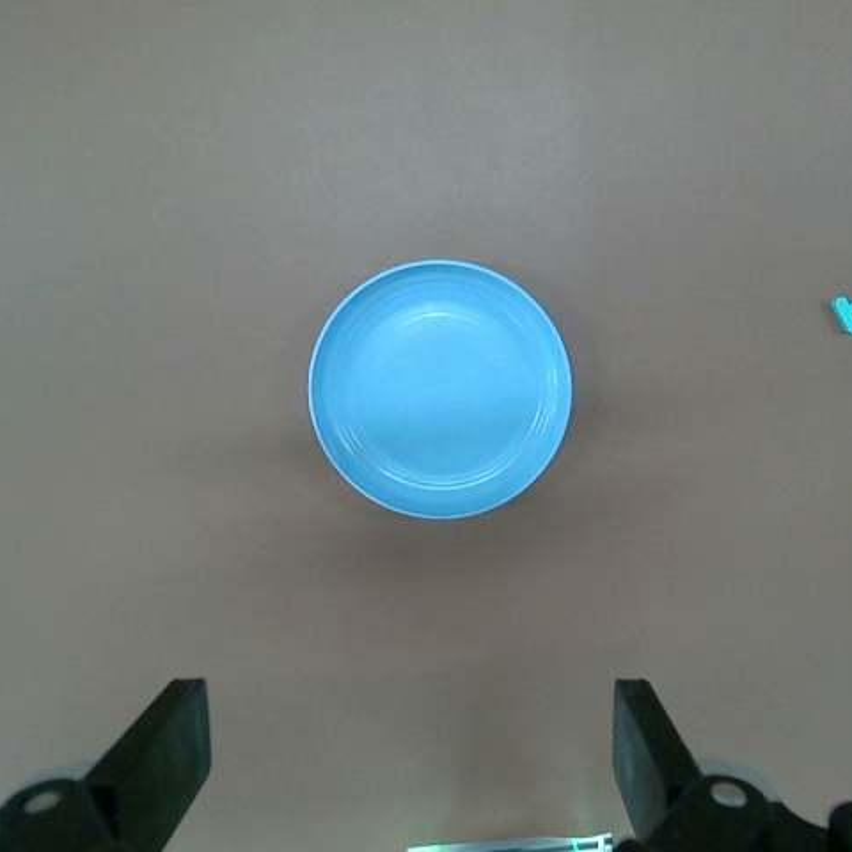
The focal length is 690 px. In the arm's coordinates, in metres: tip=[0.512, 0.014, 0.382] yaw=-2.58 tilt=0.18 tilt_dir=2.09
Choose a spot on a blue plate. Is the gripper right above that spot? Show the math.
Blue plate: at (441, 386)
Going straight down, the gripper lands at: (446, 383)
Error right in the picture: about -0.004 m
Error up in the picture: about -0.002 m
Picture right, in the arm's axes = (cos(yaw), sin(yaw)) = (cos(-2.58), sin(-2.58)) = (-0.846, -0.533)
Picture up, in the arm's axes = (-sin(yaw), cos(yaw)) = (0.533, -0.846)
Move = error right * picture right + error up * picture up = -0.004 * (-0.846, -0.533) + (-0.002) * (0.533, -0.846) = (0.002, 0.004) m
Target = tip + move = (0.512, 0.014) + (0.002, 0.004) = (0.514, 0.018) m
Length of the move = sqrt(0.002^2 + 0.004^2) = 0.004 m
Lined up (within 0.02 m)? 0.004 < 0.02, so yes
